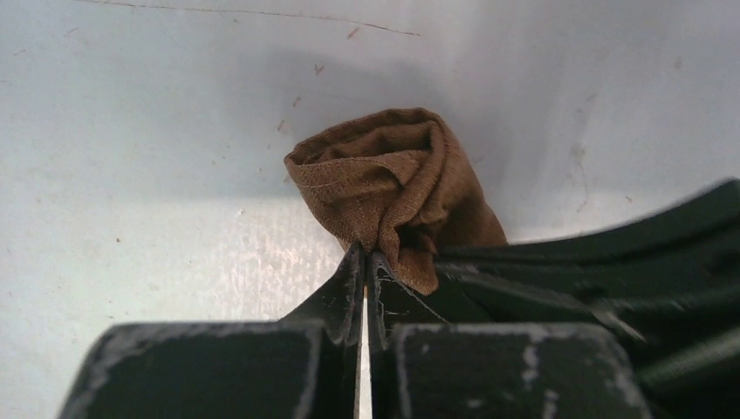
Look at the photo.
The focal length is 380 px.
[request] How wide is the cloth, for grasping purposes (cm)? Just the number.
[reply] 6.2
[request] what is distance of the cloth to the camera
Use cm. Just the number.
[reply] 13.7
